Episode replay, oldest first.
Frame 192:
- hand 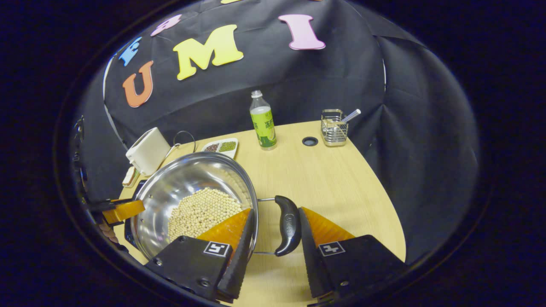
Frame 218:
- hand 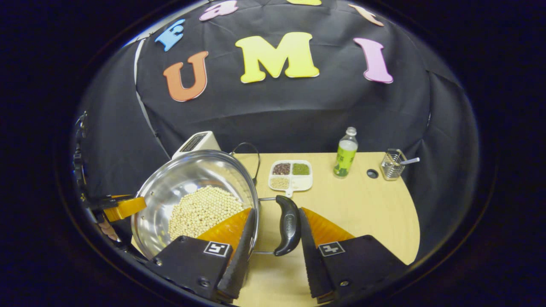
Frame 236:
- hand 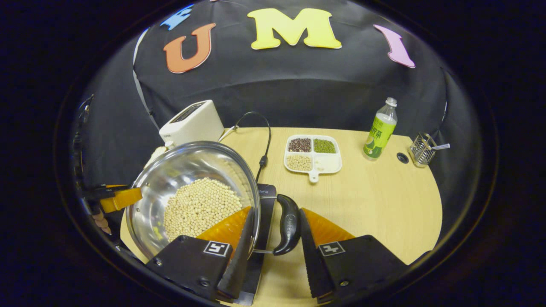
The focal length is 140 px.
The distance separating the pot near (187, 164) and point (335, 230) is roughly 28.3 cm.
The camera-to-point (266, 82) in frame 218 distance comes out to 55.2 cm.
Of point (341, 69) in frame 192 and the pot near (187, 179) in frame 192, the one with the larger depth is point (341, 69) in frame 192.
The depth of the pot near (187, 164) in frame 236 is 24.6 cm.
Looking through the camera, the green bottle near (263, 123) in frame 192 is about 39.3 cm away.
